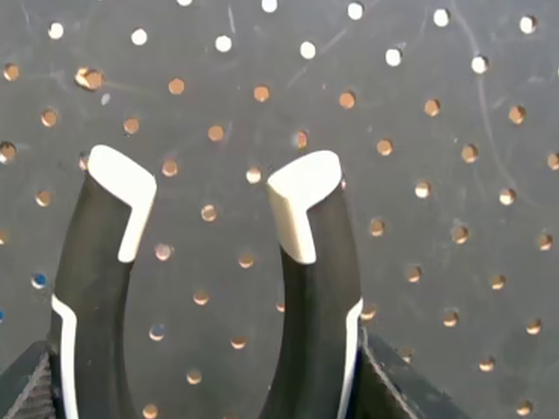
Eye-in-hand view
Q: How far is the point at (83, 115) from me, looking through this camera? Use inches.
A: About 5.5 in.
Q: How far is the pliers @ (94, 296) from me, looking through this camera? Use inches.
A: About 3.1 in.
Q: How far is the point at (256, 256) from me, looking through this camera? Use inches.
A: About 6.0 in.
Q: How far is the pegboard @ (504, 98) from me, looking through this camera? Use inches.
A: About 6.2 in.
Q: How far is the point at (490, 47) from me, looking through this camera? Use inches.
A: About 6.1 in.
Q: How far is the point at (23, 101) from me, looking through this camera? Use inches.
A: About 5.4 in.
